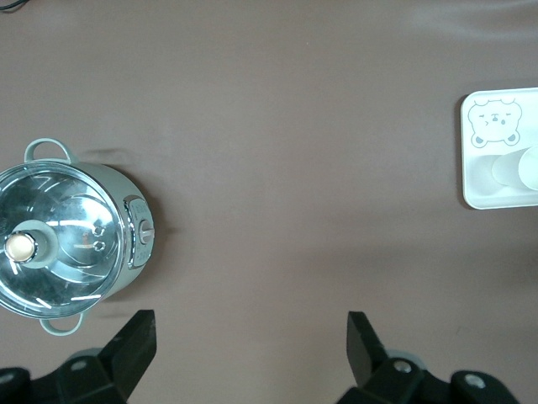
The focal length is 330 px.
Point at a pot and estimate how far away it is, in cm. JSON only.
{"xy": [77, 231], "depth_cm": 55.8}
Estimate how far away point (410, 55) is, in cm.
61.2
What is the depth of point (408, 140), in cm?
62.1
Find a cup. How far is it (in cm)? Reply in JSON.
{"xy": [514, 168], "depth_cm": 55.8}
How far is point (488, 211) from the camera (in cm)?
63.1
